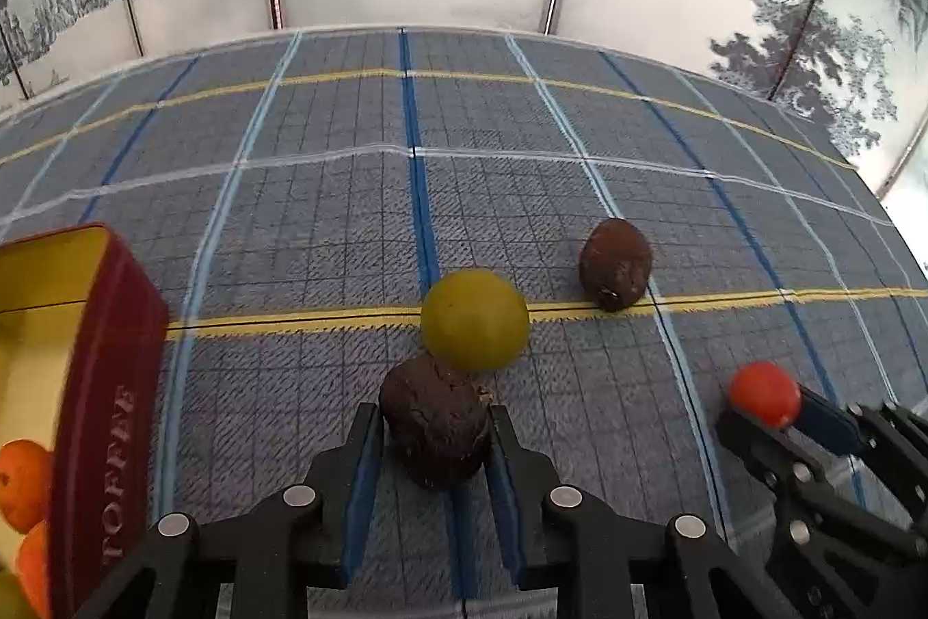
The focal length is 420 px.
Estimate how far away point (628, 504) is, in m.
0.123
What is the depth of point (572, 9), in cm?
58.6
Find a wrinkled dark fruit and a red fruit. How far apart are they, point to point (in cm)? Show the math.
Wrinkled dark fruit: at (433, 410), depth ~ 10.9 cm
Red fruit: at (764, 392), depth ~ 12.3 cm
Gap across the image ~ 12.9 cm
Depth gap = 12.3 - 10.9 = 1.4 cm
Total distance = sqrt(gap across the image**2 + depth gap**2) = sqrt(12.9**2 + 1.4**2) = 13.0 cm
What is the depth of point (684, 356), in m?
0.159
